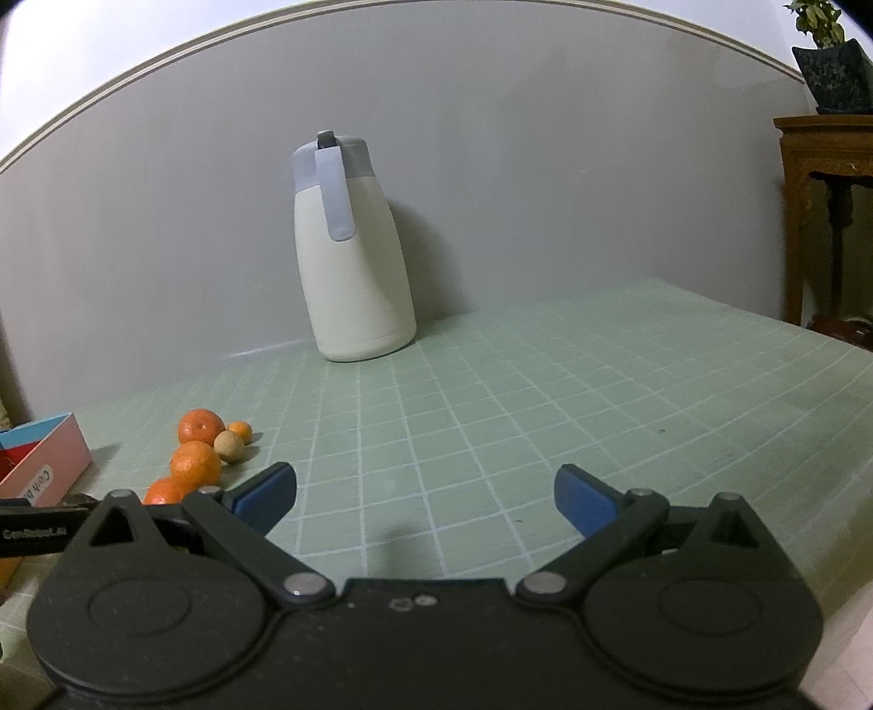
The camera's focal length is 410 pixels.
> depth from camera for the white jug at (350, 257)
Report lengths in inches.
Approximately 17.4 inches
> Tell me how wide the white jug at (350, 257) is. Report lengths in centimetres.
Approximately 12.4 centimetres
